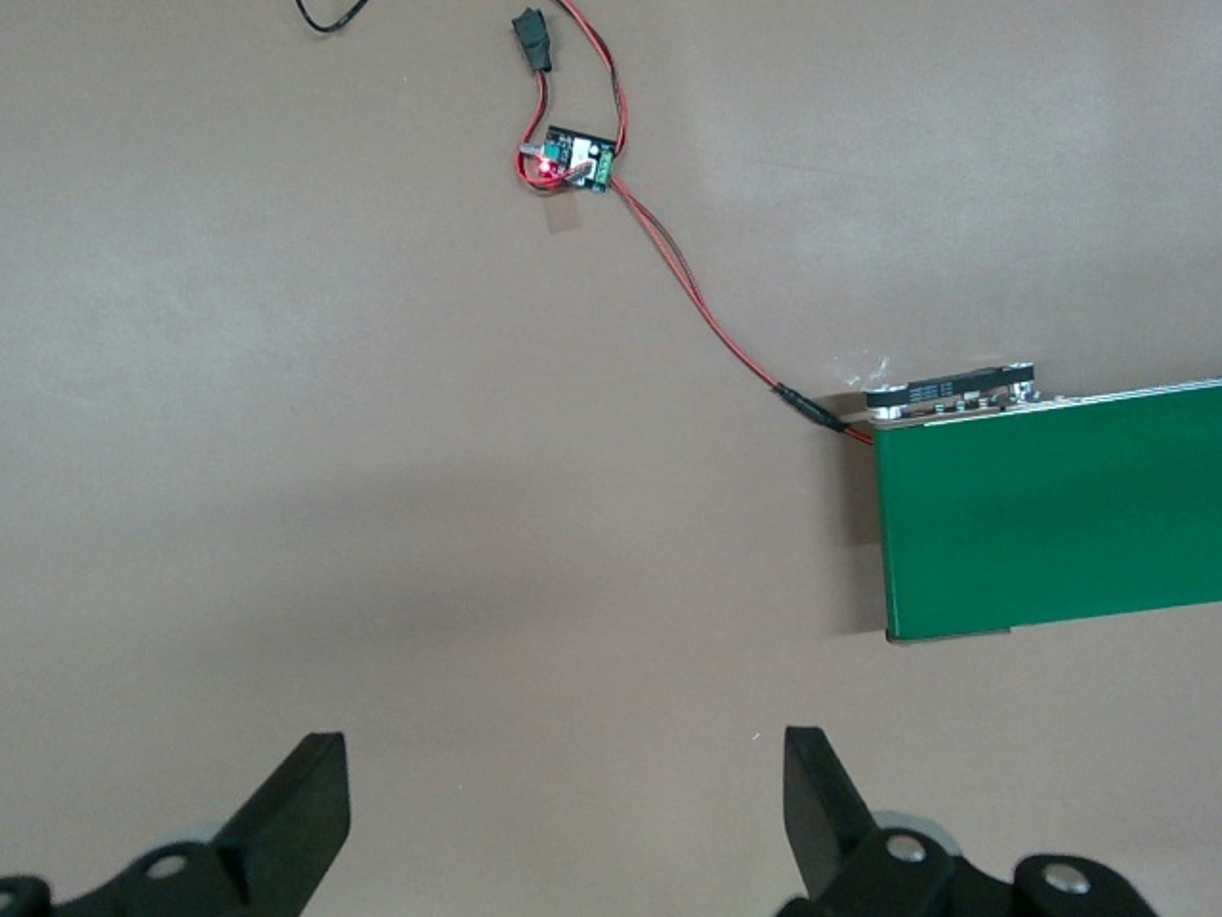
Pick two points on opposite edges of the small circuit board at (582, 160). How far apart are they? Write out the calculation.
True size ≈ 4.9 cm
Edges: (541, 150), (610, 168)
Size in pixels = sqrt((610 - 541)^2 + (168 - 150)^2) = 71 px
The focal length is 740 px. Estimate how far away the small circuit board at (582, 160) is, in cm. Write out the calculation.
Distance = focal length * true size / size in pixels = 740 * 4.9 / 71 = 51.1 cm
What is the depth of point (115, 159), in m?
0.532
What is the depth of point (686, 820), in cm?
61.9
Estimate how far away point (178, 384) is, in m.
0.562
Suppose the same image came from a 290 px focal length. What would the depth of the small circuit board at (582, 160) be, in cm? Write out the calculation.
Distance = focal length * true size / size in pixels = 290 * 4.9 / 71 = 20.0 cm
